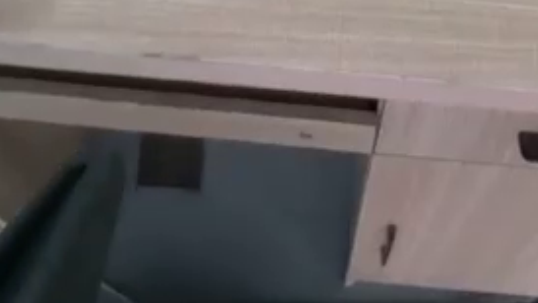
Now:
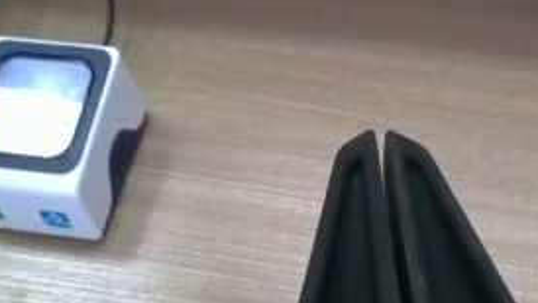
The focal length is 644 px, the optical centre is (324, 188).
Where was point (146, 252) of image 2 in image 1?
out of view
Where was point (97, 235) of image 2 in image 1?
out of view
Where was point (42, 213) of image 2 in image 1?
out of view
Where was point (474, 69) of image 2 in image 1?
out of view
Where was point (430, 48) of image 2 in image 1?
out of view
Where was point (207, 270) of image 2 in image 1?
out of view
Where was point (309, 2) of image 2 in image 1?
out of view
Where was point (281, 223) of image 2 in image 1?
out of view
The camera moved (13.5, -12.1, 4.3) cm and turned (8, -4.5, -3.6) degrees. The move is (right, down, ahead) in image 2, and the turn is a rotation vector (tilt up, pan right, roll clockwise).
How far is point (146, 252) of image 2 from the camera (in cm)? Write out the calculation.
Same point in image 1: out of view, so can't triangulate
Estimated depth ≈ 39.9 cm
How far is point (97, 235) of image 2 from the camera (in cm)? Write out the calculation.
Same point in image 1: out of view, so can't triangulate
Estimated depth ≈ 39.7 cm
